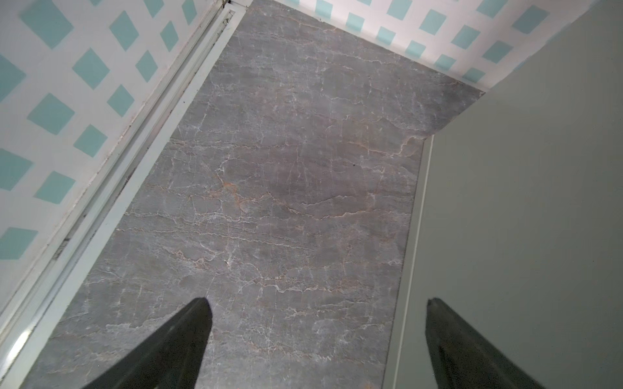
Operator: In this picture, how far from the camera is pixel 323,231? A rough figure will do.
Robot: 27 centimeters
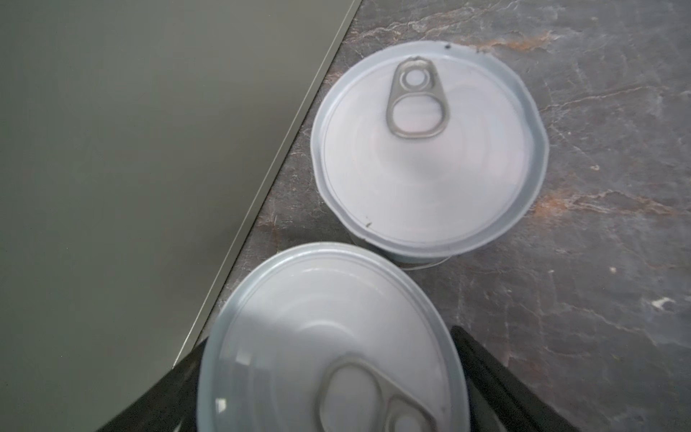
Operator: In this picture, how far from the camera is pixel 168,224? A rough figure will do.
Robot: 10 centimeters
